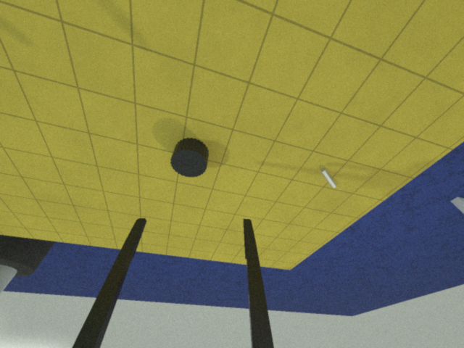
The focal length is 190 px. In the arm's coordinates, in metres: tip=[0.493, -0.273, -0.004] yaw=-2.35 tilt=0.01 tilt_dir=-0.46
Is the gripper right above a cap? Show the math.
Cap: pixel (190, 157)
Spot straight below the gripper: (204, 163)
Offset right in the image ≈ -0.012 m
Offset up in the image ≈ 0.006 m
Image right, in the arm's axes = (cos(yaw), sin(yaw)) = (cos(-2.35), sin(-2.35)) = (-0.703, -0.711)
Image up, in the arm's axes = (-sin(yaw), cos(yaw)) = (0.711, -0.703)
Move = offset right · image right + offset up · image up = -0.012 · (-0.703, -0.711) + 0.006 · (0.711, -0.703) = (0.013, 0.004) m
New position = tip + move = (0.493, -0.273) + (0.013, 0.004) = (0.506, -0.269) m
Length of the move = √(0.013² + 0.004²) = 0.014 m
Lined up (within 0.02 m)? 0.014 < 0.02, so yes
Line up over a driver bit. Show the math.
Driver bit: pixel (328, 177)
Spot straight below the gripper: (204, 163)
Offset right in the image ≈ 0.134 m
Offset up in the image ≈ -0.031 m
Image right, in the arm's axes = (cos(yaw), sin(yaw)) = (cos(-2.35), sin(-2.35)) = (-0.703, -0.711)
Image up, in the arm's axes = (-sin(yaw), cos(yaw)) = (0.711, -0.703)
Move = offset right · image right + offset up · image up = 0.134 · (-0.703, -0.711) + (-0.031) · (0.711, -0.703) = (-0.116, -0.073) m
New position = tip + move = (0.493, -0.273) + (-0.116, -0.073) = (0.377, -0.346) m
Length of the move = √((-0.116)² + (-0.073)²) = 0.137 m
Lined up before the move (within 0.02 m)? 0.137 ≥ 0.02, so no
